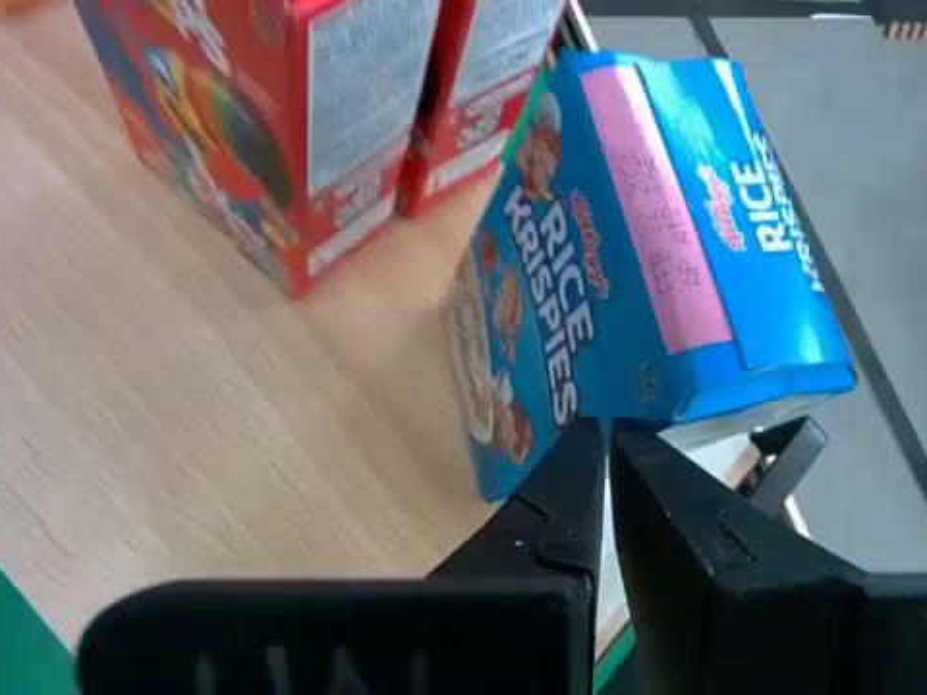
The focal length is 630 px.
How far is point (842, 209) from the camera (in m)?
1.754
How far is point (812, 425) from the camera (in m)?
0.213
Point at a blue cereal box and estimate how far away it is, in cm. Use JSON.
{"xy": [642, 309], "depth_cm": 10.7}
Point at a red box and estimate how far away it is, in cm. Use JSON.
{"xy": [267, 85], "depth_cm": 12.1}
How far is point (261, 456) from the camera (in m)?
0.186
